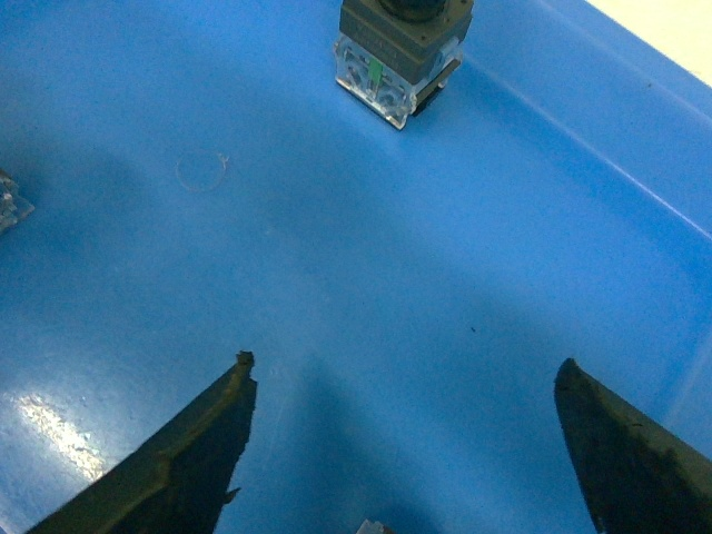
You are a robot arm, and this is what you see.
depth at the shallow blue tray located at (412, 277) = 14.3 centimeters
